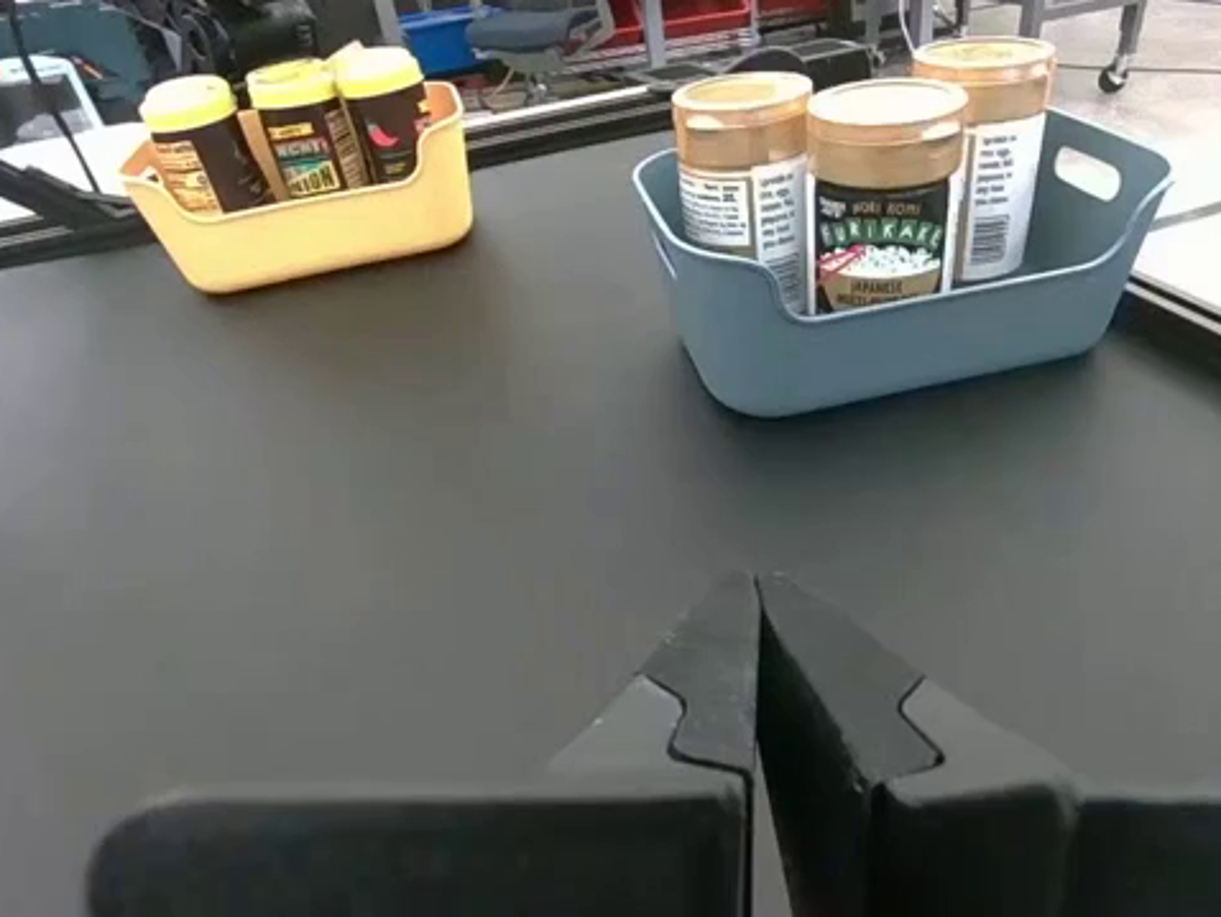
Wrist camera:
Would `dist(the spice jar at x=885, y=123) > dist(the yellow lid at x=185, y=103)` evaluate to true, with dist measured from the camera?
No
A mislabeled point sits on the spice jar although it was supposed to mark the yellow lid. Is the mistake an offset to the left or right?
Right
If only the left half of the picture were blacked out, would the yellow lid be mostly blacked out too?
Yes
